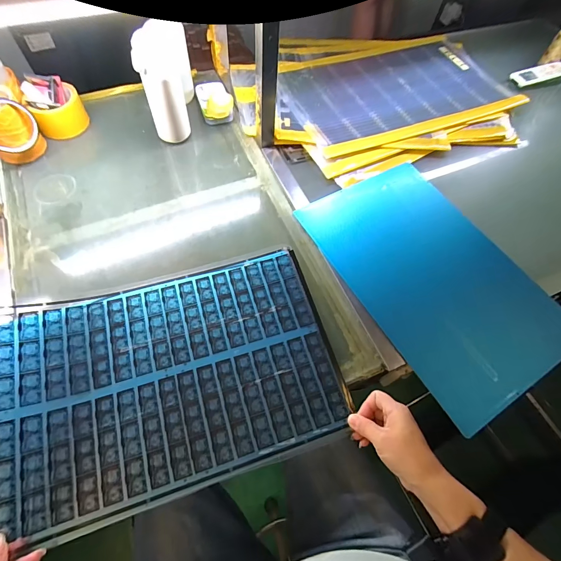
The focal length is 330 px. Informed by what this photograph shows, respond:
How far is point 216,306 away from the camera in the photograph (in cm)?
51.0

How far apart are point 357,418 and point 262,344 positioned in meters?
0.17

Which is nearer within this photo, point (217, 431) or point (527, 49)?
point (217, 431)

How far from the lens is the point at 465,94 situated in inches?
29.67

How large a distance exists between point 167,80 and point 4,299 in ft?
1.42

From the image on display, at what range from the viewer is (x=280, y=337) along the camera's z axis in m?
0.50

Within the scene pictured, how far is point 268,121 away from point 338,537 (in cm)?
68.3

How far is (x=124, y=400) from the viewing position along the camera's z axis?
43.9cm

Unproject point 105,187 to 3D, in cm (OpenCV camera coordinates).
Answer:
(-32.6, -17.2, 61.2)

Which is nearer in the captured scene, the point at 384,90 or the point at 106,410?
the point at 106,410

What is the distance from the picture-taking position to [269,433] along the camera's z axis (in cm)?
43.5

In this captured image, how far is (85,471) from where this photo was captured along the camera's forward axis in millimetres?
397

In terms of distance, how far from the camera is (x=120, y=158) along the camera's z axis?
0.66 metres

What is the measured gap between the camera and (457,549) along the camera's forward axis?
33.0 cm

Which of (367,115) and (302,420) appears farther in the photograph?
(367,115)

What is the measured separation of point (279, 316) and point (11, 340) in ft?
1.19

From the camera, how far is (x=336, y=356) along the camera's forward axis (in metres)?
0.48

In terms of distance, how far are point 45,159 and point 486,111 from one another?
0.94 m

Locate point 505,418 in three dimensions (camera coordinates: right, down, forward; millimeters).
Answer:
(845, 518, 1236)

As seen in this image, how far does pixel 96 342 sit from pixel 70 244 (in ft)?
0.62

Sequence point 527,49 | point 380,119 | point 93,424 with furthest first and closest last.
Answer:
point 527,49, point 380,119, point 93,424

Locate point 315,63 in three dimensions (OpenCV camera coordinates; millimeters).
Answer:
(85, -519, 786)

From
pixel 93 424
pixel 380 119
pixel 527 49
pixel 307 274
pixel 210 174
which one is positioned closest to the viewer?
pixel 93 424
